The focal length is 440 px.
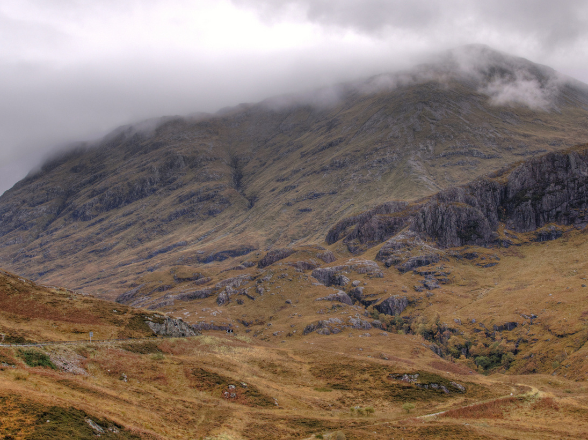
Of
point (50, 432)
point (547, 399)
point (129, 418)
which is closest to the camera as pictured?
point (50, 432)

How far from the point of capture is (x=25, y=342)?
69.4m

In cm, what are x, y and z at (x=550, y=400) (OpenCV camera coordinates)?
(4614, 3234, 7699)

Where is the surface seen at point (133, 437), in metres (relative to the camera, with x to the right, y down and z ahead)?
(-15.52, 21.17, 43.79)

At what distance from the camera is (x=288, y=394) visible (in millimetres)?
76422

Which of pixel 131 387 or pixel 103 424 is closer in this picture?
pixel 103 424

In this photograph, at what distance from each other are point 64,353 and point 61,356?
119 centimetres

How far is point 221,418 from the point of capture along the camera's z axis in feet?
195

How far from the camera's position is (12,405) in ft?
131

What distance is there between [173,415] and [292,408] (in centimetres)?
2119

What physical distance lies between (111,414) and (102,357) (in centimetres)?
2466

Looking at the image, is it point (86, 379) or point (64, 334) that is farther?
point (64, 334)

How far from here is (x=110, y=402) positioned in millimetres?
52374

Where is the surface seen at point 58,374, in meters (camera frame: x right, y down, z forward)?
(-29.94, 19.69, 57.73)

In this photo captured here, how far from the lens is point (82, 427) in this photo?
4088cm

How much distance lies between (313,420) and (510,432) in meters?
29.3

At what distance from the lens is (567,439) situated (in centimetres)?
5983

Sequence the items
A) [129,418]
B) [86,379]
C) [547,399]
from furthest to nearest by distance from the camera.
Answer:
[547,399]
[86,379]
[129,418]

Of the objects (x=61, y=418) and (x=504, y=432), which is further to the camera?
(x=504, y=432)

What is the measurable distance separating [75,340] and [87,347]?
9442mm

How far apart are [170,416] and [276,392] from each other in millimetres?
23994

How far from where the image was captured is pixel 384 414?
2835 inches

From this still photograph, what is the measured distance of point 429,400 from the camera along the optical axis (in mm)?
78901
